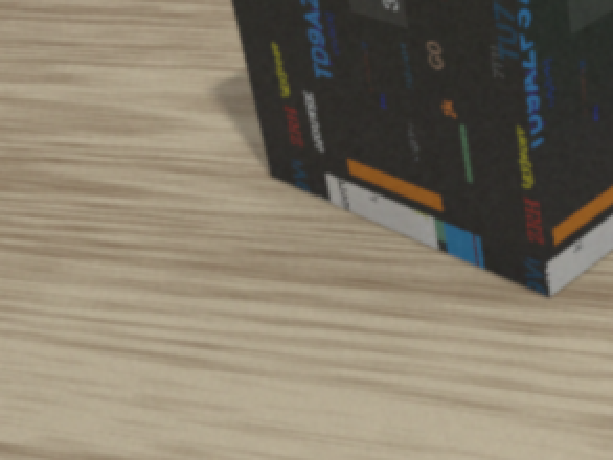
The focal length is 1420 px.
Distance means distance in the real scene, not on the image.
how far is it the spot at (354, 13) to the spot at (536, 26)
=> 53 millimetres
Depth estimate for the spot at (536, 26), please.
=> 295 millimetres
What's the spatial distance between the spot at (473, 226) and the spot at (542, 212)?
=> 25 millimetres
